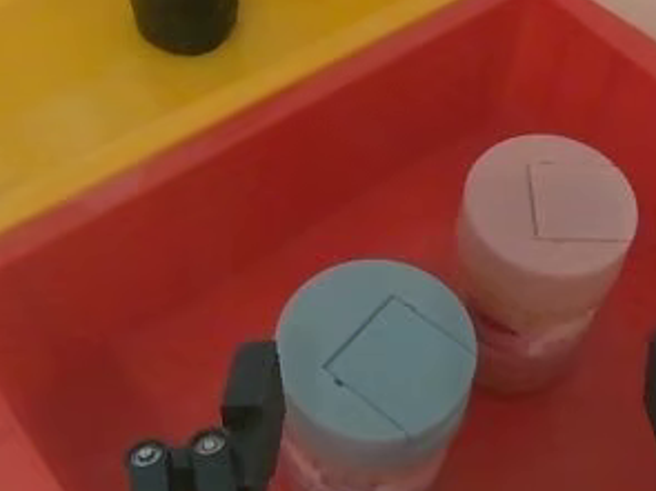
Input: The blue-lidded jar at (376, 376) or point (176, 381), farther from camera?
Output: point (176, 381)
